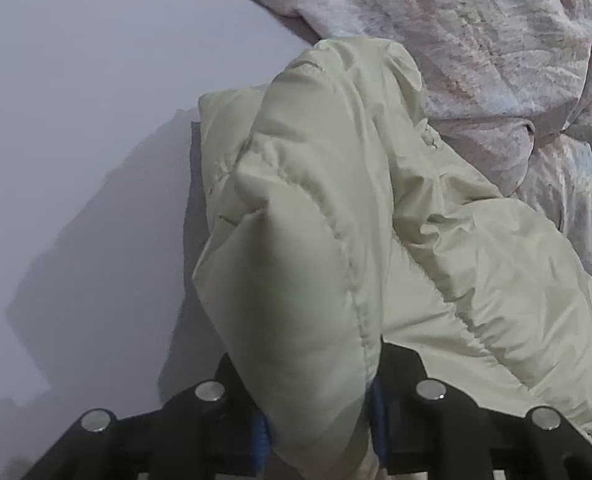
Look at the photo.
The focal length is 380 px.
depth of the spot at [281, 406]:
8.1 cm
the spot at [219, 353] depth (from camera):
17.3 cm
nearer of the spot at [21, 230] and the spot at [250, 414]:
The spot at [250, 414]
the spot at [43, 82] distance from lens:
17.2 cm
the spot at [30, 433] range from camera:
10.7 cm
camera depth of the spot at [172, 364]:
15.7 cm
